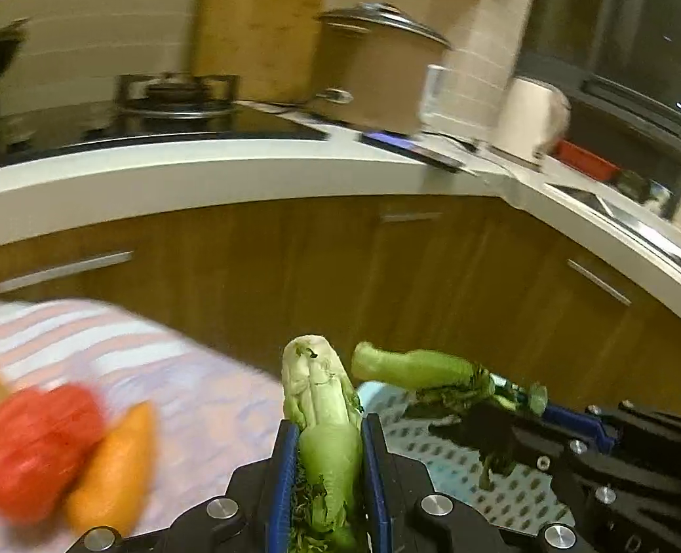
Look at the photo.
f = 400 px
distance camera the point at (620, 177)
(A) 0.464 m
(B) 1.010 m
(B)
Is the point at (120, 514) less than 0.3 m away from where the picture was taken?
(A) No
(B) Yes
(B)
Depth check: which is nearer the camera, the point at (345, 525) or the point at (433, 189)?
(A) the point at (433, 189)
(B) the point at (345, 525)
(B)
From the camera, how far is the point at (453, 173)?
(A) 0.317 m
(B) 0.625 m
(B)
